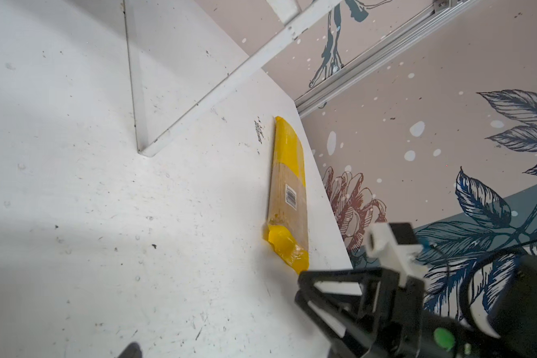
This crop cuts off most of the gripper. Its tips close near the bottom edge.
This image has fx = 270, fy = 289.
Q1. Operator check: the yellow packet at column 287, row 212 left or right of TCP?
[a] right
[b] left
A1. [a] right

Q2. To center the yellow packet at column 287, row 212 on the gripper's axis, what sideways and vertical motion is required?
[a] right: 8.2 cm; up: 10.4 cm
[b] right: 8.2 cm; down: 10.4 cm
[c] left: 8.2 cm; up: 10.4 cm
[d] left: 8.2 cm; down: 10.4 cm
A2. [b] right: 8.2 cm; down: 10.4 cm

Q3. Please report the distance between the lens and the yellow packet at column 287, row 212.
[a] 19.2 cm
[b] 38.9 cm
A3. [b] 38.9 cm

